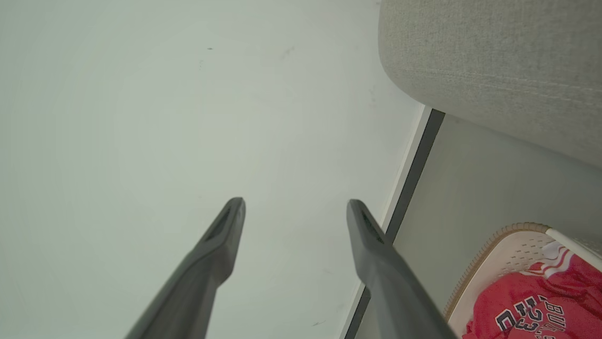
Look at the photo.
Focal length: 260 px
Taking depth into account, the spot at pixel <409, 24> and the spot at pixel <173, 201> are 663 mm apart.
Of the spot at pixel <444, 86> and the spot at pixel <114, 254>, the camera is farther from the spot at pixel <114, 254>.
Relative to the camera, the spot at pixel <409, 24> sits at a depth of 285 mm.
